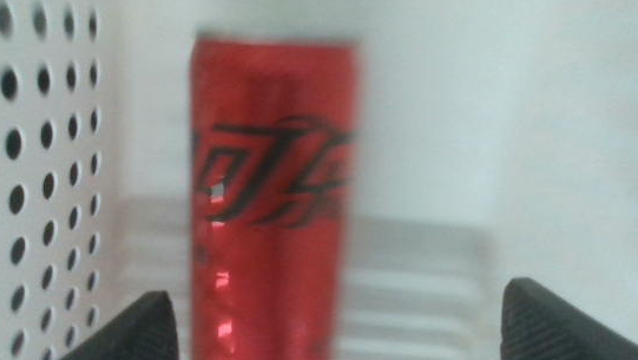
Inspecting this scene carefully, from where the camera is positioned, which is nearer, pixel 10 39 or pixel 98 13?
pixel 10 39

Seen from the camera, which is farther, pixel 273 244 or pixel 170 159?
pixel 170 159

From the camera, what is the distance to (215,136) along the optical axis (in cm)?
18.1

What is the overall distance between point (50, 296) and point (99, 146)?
0.184 ft

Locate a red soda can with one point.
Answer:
(274, 214)

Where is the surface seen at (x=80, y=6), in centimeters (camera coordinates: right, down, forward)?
(-7.8, -5.7, 17.8)

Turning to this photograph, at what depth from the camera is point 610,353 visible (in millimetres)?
84

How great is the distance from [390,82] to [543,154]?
0.230 feet

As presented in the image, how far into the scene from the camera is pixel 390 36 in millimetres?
211

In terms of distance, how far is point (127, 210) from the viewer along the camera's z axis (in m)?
0.223

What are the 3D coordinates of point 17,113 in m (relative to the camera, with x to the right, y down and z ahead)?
(-0.084, -0.018, 0.151)

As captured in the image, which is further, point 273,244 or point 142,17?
point 142,17

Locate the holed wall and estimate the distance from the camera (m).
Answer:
(31, 155), 0.160 m

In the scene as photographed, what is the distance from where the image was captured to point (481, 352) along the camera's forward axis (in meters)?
0.238

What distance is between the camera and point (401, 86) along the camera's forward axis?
0.707ft

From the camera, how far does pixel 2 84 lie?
0.144m

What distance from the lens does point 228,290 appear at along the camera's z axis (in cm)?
18.8

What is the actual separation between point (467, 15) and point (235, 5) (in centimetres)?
9.1

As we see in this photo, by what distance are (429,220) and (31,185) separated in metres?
0.149
